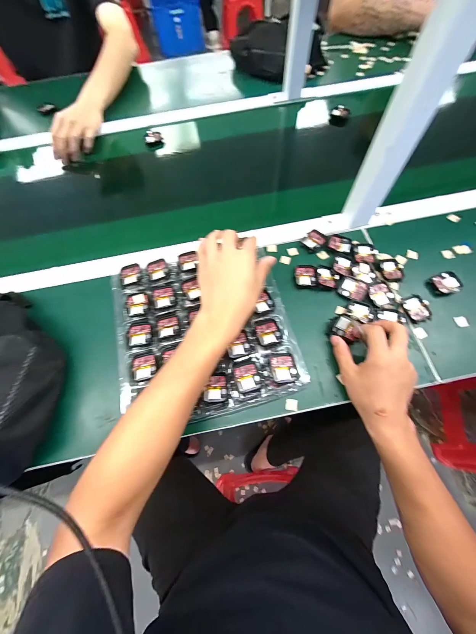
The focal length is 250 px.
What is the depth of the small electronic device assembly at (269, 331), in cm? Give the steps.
Edge pixels: (263, 319), (272, 346)
True size ≈ 4.5 cm
Size in the image = sqrt((272 - 263)^2 + (346 - 319)^2) = 28 px
Distance from the camera = focal length * true size / size in the image = 250 * 4.5 / 28 = 40.2 cm
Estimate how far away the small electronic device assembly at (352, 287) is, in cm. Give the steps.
Edge pixels: (338, 284), (367, 294)
True size ≈ 5.2 cm
Size in the image = sqrt((367 - 338)^2 + (294 - 284)^2) = 31 px
Distance from the camera = focal length * true size / size in the image = 250 * 5.2 / 31 = 41.9 cm
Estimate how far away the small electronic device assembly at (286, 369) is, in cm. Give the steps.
Edge pixels: (284, 353), (284, 384)
True size ≈ 4.5 cm
Size in the image = 384 - 353 = 31 px
Distance from the camera = focal length * true size / size in the image = 250 * 4.5 / 31 = 36.3 cm
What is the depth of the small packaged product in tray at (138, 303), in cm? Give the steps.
Edge pixels: (137, 293), (137, 317)
True size ≈ 3.9 cm
Size in the image = 317 - 293 = 24 px
Distance from the camera = focal length * true size / size in the image = 250 * 3.9 / 24 = 40.6 cm
